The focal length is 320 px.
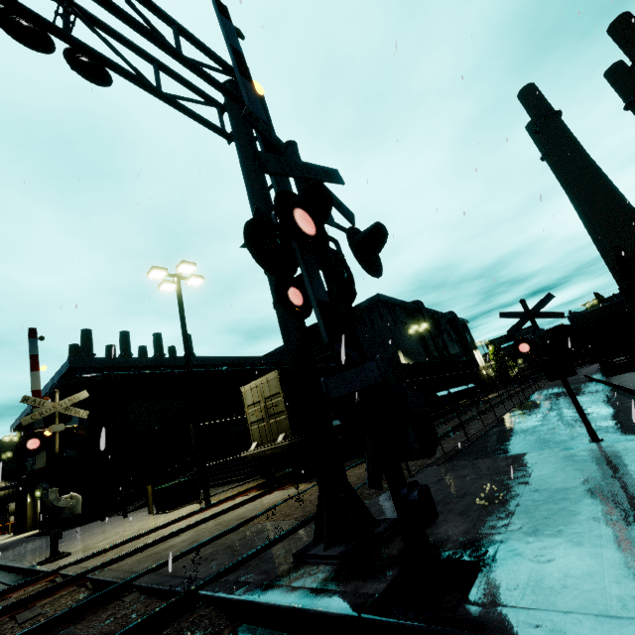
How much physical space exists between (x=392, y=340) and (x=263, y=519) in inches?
1362

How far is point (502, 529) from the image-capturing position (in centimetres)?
339

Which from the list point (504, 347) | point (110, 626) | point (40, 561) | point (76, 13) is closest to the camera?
point (110, 626)

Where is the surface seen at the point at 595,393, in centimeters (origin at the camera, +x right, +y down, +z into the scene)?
(1355, 370, 1546)

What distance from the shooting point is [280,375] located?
499 inches

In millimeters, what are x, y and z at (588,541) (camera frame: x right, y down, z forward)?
(2334, 1924, 2730)

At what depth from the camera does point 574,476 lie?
4293 millimetres

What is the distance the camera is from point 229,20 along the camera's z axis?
456 cm

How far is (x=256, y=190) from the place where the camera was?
592 centimetres

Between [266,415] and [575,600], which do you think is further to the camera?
[266,415]

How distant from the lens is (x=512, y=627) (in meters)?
2.00

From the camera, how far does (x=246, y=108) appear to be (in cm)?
358

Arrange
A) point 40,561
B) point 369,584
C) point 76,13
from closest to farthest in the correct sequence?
point 369,584 → point 76,13 → point 40,561

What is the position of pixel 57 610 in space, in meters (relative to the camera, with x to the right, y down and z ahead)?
(-4.58, 5.16, 5.59)

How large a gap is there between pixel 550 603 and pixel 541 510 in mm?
1734

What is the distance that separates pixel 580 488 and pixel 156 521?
13.2 metres

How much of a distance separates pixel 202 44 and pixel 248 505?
1129 centimetres

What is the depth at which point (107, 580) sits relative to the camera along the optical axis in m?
5.73

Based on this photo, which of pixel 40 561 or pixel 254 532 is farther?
pixel 40 561

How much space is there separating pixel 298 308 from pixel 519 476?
4.34m

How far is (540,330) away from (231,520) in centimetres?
830

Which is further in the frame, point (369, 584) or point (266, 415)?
point (266, 415)

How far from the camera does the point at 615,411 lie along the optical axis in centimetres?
1007
